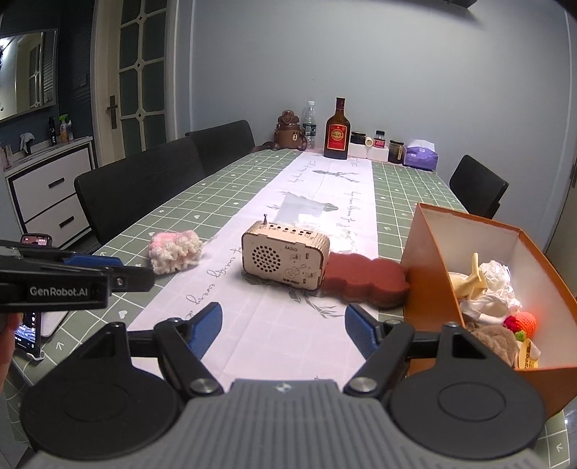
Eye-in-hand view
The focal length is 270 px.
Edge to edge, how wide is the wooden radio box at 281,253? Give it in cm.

7.9 centimetres

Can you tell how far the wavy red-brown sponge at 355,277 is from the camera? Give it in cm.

34.8 centimetres

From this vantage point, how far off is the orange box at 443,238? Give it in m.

0.384 metres

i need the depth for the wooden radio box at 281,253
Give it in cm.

35.3 centimetres

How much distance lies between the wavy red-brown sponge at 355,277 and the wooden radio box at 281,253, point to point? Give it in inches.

4.1 inches

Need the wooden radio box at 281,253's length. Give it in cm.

11.8 centimetres

